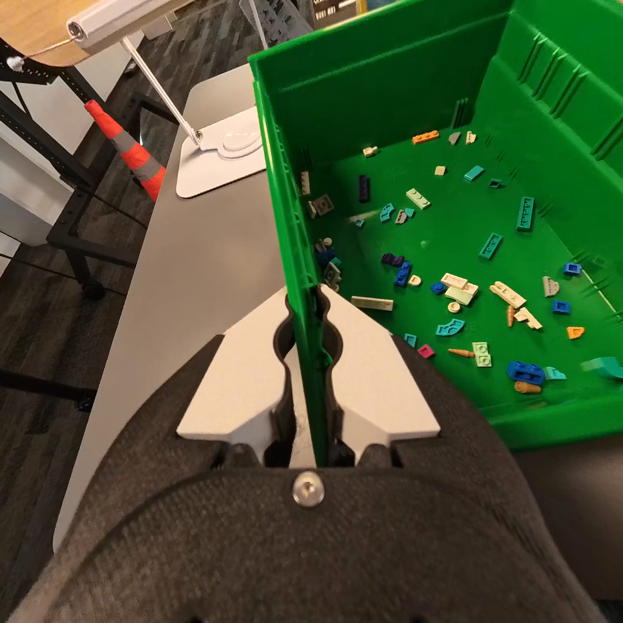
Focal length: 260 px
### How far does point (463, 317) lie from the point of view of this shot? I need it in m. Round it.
I'd estimate 0.19 m.

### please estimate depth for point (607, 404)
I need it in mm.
Approximately 119 mm.

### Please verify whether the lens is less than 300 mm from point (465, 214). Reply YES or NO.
YES

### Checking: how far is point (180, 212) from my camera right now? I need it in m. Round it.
Looks like 0.36 m.

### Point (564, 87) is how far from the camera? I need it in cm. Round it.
It's roughly 16 cm from the lens.

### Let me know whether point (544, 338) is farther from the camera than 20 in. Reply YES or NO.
NO

